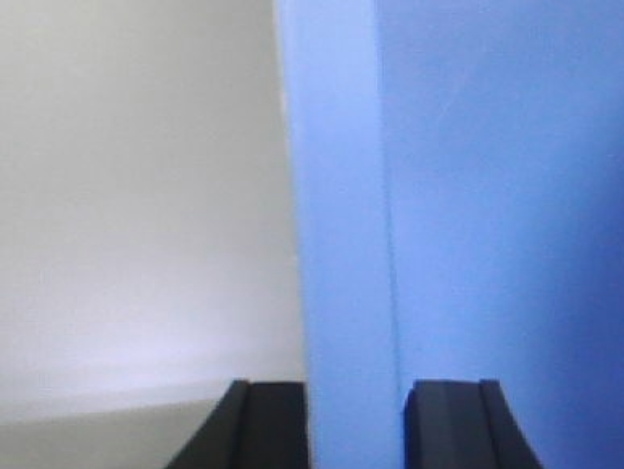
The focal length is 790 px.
does pixel x=50, y=448 sit further than 40 cm away from the lens
(yes/no)
yes
What is the distance between the camera and pixel x=582, y=73?
around 16.8 cm
Next: pixel x=523, y=228 or pixel x=174, y=326, which is closer to the camera?
pixel x=523, y=228
Could you estimate how far pixel x=112, y=269 is from the camera?
around 105.6 cm
How far is pixel x=200, y=228 from me, looking through this camera?
around 108.8 cm
What's the distance to pixel x=141, y=10 from the camera position?
around 110.5 cm
Could you tell me how far apart pixel x=582, y=73 and pixel x=200, y=228 really are?
around 94.4 cm
